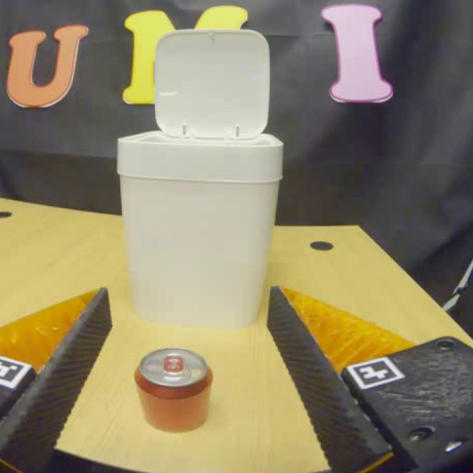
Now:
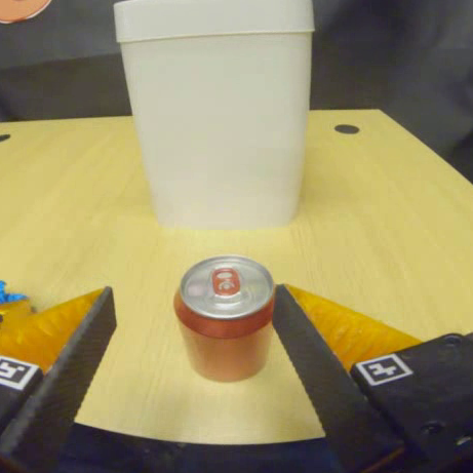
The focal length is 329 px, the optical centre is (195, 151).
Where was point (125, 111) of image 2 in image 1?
[120, 209]
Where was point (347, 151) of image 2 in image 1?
[317, 267]
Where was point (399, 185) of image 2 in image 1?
[357, 300]
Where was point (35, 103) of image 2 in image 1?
[38, 187]
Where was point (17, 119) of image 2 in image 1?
[20, 199]
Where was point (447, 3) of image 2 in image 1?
[433, 118]
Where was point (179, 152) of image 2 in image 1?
[156, 268]
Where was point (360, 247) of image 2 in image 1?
hidden
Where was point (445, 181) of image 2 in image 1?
[407, 297]
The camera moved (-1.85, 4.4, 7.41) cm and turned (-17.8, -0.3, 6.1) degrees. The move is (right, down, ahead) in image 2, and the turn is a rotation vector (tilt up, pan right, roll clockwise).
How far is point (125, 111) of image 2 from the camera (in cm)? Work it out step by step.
In image 1: (120, 209)
Lens distortion: too large to triangulate
Depth by eye ~ 87.4 cm
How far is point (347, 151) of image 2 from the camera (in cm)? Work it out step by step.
In image 1: (317, 267)
Lens distortion: too large to triangulate
Depth by eye ~ 55.5 cm
